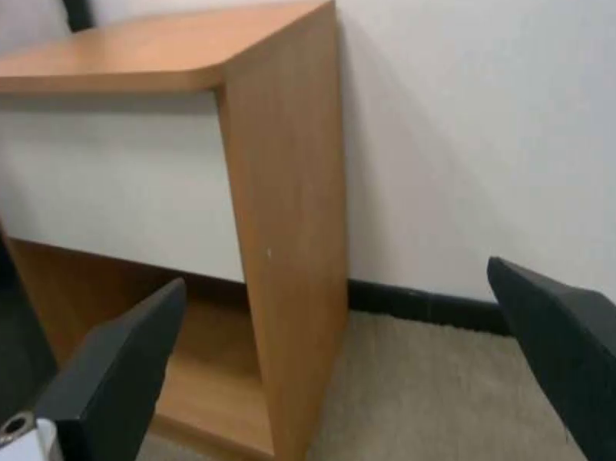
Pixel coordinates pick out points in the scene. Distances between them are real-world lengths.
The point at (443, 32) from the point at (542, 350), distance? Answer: I get 51.9 centimeters.
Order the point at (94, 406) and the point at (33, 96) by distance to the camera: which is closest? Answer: Looks like the point at (94, 406).
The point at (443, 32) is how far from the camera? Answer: Roughly 54.1 centimeters from the viewpoint.
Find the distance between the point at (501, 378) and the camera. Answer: 63.1 centimeters, roughly.
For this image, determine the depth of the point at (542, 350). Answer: About 9.8 centimeters.
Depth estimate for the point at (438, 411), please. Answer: It's roughly 60.3 centimeters from the lens.
